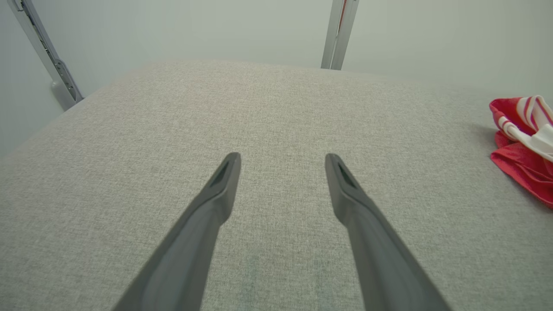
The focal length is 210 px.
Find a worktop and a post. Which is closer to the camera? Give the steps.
Worktop: pixel (276, 112), depth ≈ 28.4 cm
Post: pixel (341, 36), depth ≈ 69.4 cm
Comparison: 28.4 < 69.4
Answer: worktop
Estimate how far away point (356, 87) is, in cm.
36.3
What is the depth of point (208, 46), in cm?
73.7
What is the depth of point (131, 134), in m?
0.24
